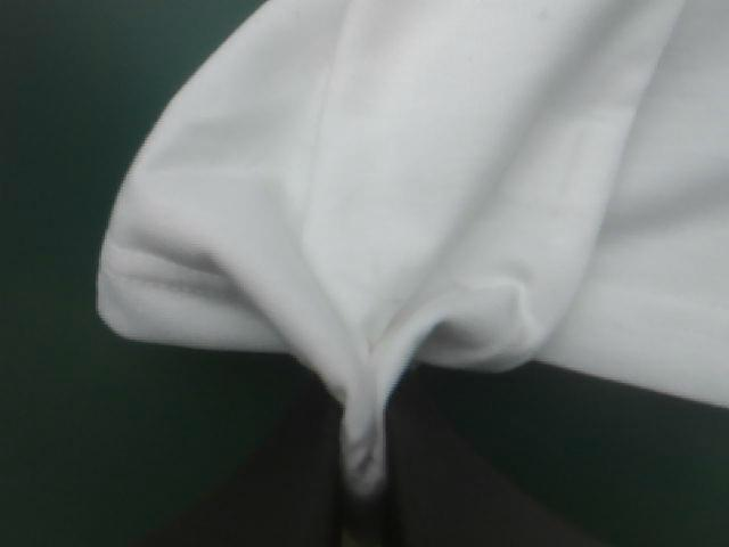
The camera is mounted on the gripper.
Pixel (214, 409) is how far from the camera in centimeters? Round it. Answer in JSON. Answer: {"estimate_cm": 14}
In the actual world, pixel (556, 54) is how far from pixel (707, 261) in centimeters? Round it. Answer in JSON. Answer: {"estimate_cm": 5}
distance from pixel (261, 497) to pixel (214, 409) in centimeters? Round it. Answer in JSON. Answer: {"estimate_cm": 8}
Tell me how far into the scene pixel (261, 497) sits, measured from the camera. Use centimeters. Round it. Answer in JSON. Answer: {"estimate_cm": 7}
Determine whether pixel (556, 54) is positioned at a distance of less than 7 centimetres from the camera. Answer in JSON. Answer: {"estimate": false}
